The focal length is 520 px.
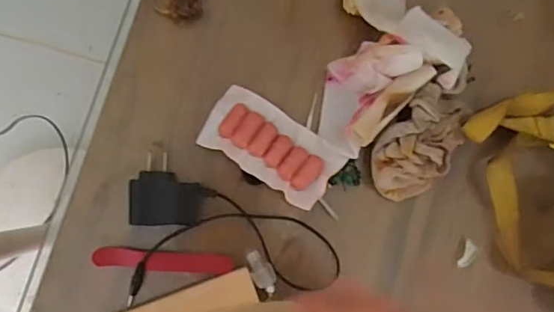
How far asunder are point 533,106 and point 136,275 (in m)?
0.39

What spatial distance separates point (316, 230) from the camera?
463 mm

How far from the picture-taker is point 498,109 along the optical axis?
1.515 ft

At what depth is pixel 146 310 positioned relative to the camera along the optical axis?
435 mm

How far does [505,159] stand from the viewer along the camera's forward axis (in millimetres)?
460

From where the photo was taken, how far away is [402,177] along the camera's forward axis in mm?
443

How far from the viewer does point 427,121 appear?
0.43 m

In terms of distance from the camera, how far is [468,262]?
0.47m

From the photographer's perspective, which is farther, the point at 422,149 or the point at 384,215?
the point at 384,215

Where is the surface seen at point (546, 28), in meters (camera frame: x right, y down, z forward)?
(0.262, -0.124, 0.502)

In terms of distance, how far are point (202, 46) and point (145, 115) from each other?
3.18 inches

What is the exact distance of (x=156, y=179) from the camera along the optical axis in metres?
0.43

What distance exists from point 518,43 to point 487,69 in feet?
0.13

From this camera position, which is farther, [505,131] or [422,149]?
[505,131]

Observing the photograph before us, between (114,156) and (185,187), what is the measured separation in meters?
0.07

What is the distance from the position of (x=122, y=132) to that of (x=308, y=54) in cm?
18.0

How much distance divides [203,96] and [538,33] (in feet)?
1.07

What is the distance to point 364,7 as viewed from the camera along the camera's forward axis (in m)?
0.45

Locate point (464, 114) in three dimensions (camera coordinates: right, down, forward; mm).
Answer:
(166, -37, 460)

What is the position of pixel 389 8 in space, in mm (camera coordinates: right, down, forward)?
(102, -134, 469)

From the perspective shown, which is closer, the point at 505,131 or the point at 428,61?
the point at 428,61
